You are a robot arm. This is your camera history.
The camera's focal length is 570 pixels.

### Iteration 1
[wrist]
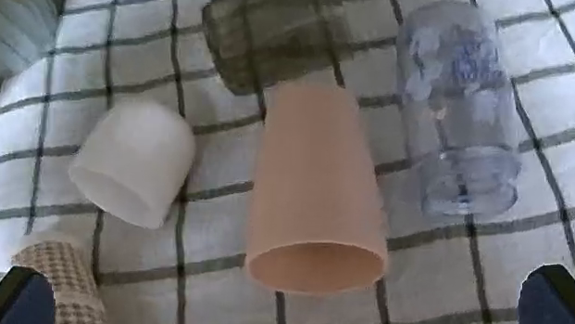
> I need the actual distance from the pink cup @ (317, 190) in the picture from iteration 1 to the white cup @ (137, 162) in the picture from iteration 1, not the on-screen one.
roughly 11.2 cm
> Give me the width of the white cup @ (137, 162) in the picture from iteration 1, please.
Probably around 6.6 cm.

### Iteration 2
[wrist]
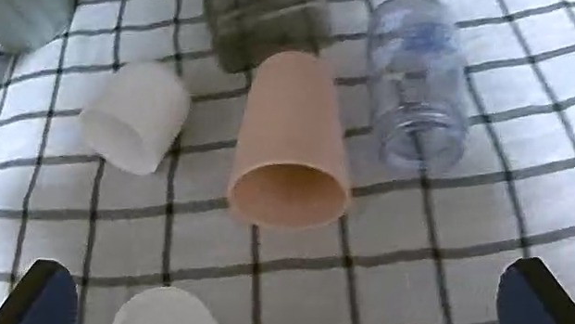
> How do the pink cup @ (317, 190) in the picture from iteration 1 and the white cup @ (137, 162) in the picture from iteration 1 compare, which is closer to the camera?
That would be the pink cup.
